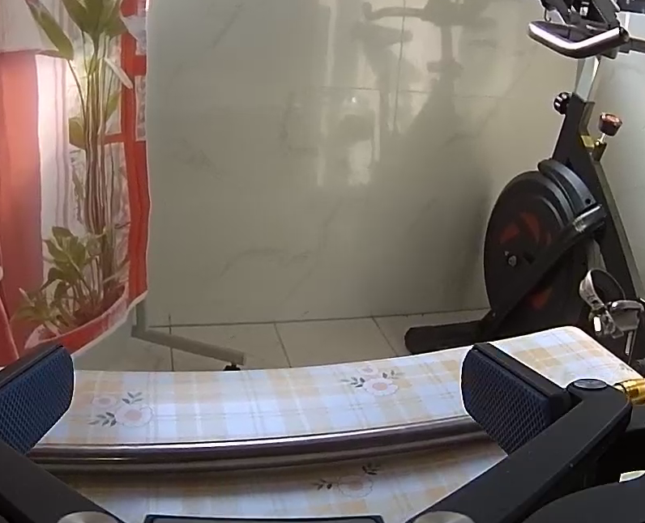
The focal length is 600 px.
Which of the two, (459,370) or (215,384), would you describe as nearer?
(215,384)

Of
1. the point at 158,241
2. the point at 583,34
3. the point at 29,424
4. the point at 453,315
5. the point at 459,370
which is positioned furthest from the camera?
the point at 453,315

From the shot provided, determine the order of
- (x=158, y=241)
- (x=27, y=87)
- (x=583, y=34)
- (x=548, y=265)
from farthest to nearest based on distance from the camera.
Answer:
(x=158, y=241)
(x=548, y=265)
(x=583, y=34)
(x=27, y=87)

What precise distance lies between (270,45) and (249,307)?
0.700 m

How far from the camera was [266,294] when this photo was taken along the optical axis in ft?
5.448

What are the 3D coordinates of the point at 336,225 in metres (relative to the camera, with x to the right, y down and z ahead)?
(0.039, -0.098, 1.655)

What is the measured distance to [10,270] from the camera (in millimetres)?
921

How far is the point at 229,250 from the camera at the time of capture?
1.581 m

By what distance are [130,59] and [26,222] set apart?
42.5cm

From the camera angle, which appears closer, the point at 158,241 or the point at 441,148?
the point at 158,241

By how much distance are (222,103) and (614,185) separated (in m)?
1.032

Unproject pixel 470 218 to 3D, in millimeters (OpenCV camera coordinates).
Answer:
(440, -121, 1768)

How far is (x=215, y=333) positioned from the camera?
5.301 feet

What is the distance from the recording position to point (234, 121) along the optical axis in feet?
4.808

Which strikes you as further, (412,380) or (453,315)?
(453,315)

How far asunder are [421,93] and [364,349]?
711 millimetres

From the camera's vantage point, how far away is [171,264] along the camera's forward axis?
153.8cm

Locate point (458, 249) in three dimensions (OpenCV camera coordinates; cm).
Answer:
(40.8, -3.1, 179.7)

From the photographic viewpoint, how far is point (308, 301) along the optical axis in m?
1.710

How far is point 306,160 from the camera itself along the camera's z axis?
1.563m

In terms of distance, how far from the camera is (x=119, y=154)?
3.892 ft

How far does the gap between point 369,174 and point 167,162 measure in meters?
0.542

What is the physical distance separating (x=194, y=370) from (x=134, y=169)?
1.675 feet
